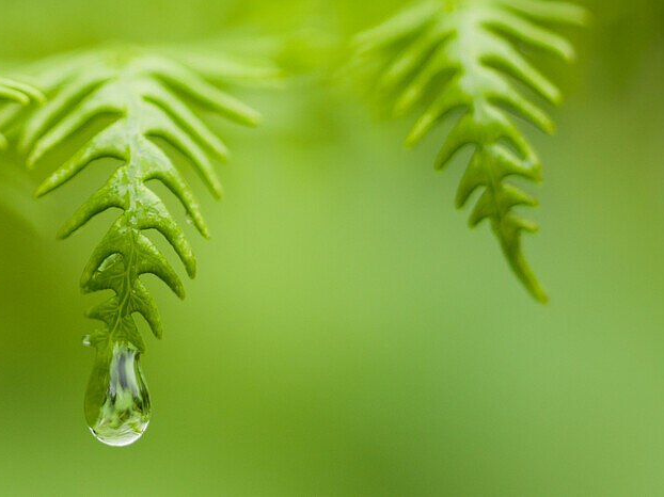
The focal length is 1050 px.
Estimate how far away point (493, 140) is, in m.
0.065
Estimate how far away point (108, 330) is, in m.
0.061
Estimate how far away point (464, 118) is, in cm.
6.6
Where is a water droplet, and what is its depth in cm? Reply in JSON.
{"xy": [116, 396], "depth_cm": 6.5}
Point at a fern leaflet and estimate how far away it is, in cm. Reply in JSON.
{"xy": [142, 160], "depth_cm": 6.2}
